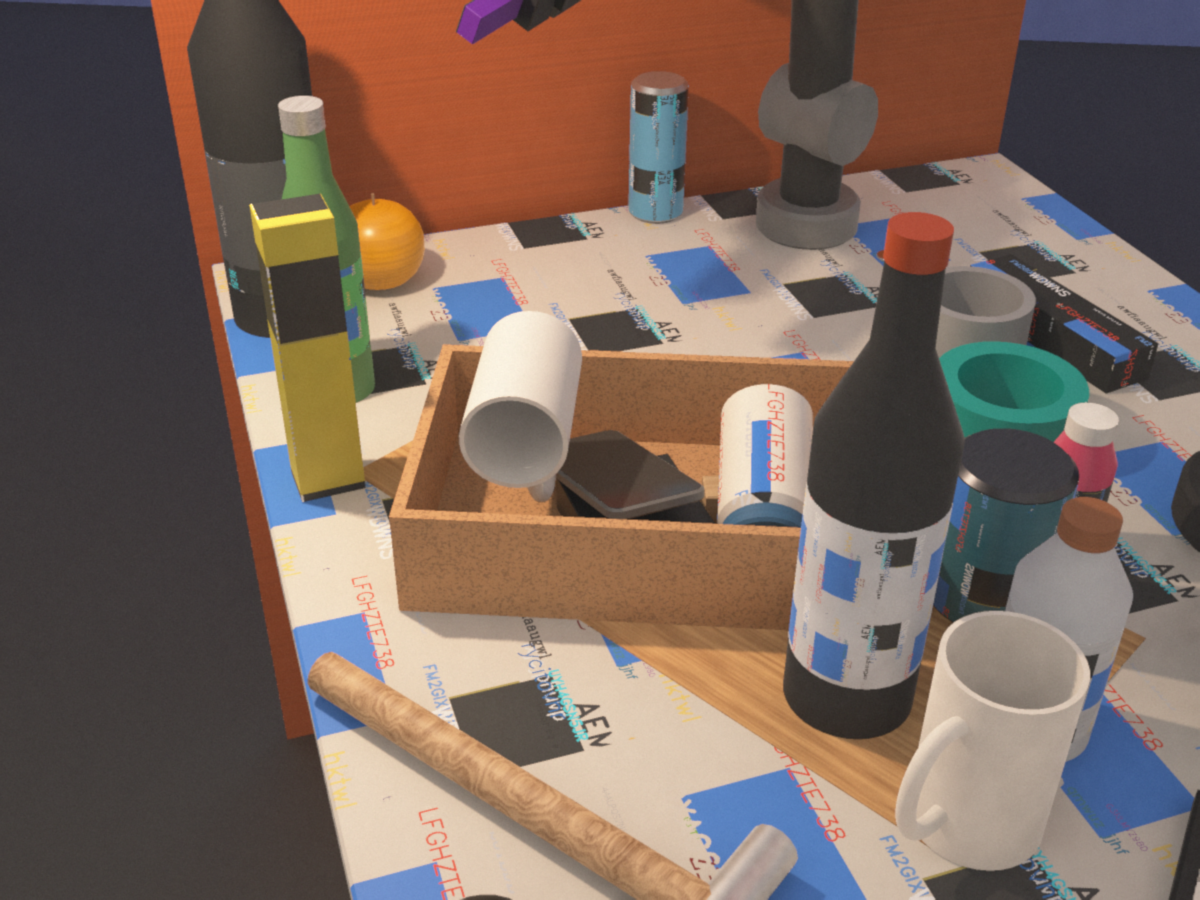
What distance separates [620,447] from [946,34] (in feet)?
2.254

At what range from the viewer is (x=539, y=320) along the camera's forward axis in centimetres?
88.4

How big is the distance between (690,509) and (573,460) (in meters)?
0.089

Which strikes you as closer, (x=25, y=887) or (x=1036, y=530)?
(x=1036, y=530)

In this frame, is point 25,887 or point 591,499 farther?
point 25,887

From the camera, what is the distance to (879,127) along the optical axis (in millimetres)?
1403

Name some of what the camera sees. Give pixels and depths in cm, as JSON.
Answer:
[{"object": "mug", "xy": [991, 742], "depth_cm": 64.5}]

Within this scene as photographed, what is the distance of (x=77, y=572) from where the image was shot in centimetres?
185.9

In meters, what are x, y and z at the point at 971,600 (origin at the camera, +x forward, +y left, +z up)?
(0.824, -0.226, -0.091)

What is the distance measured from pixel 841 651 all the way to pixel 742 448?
175 millimetres

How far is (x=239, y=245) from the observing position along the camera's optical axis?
3.545 feet

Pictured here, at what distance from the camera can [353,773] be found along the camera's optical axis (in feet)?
2.451

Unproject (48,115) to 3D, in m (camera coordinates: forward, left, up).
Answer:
(3.192, 1.298, 0.787)

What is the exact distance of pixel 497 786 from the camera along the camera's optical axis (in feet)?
2.336

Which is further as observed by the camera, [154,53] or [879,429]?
[154,53]

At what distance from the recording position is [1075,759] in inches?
29.87

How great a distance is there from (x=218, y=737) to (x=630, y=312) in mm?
805

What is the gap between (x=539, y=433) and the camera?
883mm
